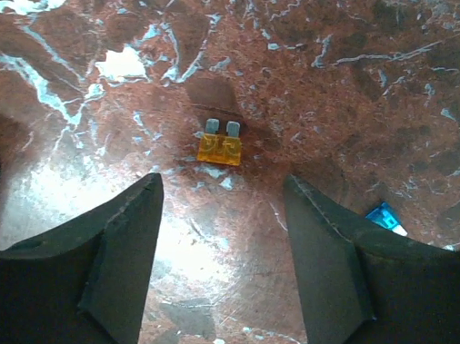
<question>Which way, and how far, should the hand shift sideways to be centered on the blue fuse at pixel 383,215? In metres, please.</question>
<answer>That's 0.076 metres right.</answer>
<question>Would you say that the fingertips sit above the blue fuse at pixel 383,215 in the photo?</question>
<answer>Yes.</answer>
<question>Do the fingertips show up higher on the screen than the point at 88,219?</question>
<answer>Yes.</answer>
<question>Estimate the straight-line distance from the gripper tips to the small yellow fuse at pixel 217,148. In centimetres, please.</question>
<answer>The small yellow fuse at pixel 217,148 is 1.6 centimetres away.</answer>
